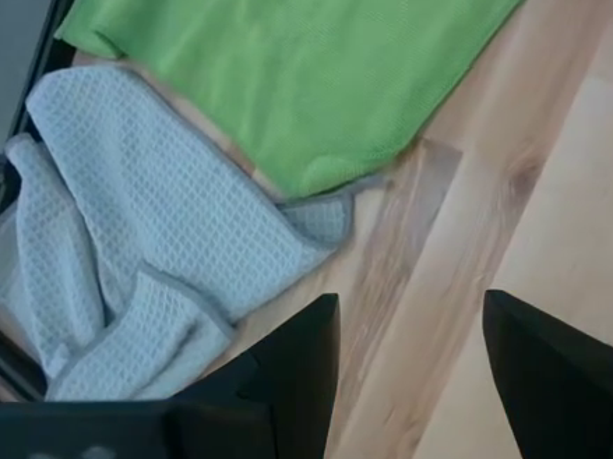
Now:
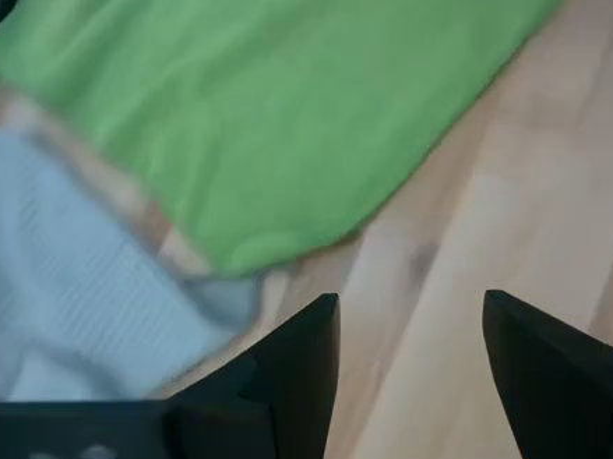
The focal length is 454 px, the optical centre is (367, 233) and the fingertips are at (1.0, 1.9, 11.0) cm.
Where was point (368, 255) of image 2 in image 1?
[466, 169]
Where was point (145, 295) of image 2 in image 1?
[241, 218]
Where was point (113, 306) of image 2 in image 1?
[212, 230]
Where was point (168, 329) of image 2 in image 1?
[264, 252]
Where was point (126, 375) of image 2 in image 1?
[229, 295]
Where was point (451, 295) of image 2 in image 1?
[557, 211]
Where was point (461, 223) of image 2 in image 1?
[570, 134]
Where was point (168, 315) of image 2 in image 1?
[263, 238]
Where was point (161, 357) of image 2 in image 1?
[259, 279]
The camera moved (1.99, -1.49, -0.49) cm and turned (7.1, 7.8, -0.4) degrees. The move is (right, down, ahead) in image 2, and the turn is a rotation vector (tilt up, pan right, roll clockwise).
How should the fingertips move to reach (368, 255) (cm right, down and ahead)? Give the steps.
Match in image 1: (466, 169)
Lens distortion: small
Without the rotation = (466, 169) rotated by (-7.1, -7.8, 0.4) degrees = (402, 227)
Parallax in x = 402 - 368 = 34 px
Pixels from centre = 402 - 367 = 35 px
Depth = (focal length * move right - pixels from centre * move ahead) / parallax = (454 * 1.99 - 35 * (-0.49)) / 34 = (903.46 - (-17.15)) / 34 = 920.61 / 34 = 27.1 cm
Right of the camera = (x - centre x) * depth / focal length = (368 - 367) * 27.1 / 454 = 0.1 cm
Down from the camera = (y - centre y) * depth / focal length = (255 - 233) * 27.1 / 454 = 1.3 cm
From the fingertips = (right, down, depth) - fingertips = (0.1, 1.3, 27.1) - (1.0, 1.9, 11.0) = (-0.9, -0.6, 16.1) cm
Would the fingertips close on that exact spot? no
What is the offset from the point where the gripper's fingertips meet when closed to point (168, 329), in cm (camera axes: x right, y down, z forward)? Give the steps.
Match in image 1: (264, 252)
Lens distortion: small, but the parallax is too slight for a reliable depth
Depth ~ 27.7 cm
Right of the camera = (x - centre x) * depth / focal length = (168 - 367) * 27.7 / 454 = -12.1 cm
Down from the camera = (y - centre y) * depth / focal length = (329 - 233) * 27.7 / 454 = 5.9 cm
From the fingertips = (right, down, depth) - fingertips = (-12.1, 5.9, 27.7) - (1.0, 1.9, 11.0) = (-13.1, 4.0, 16.7) cm
Would the fingertips close on that exact spot? no
